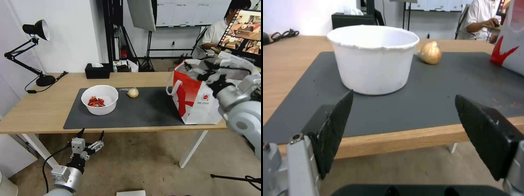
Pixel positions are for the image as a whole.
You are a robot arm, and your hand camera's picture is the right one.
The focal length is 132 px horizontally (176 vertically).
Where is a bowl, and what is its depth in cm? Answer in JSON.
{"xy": [373, 58], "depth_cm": 28.4}
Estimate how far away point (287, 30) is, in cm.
72.5
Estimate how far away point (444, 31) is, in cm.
319.1
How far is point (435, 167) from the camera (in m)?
1.146
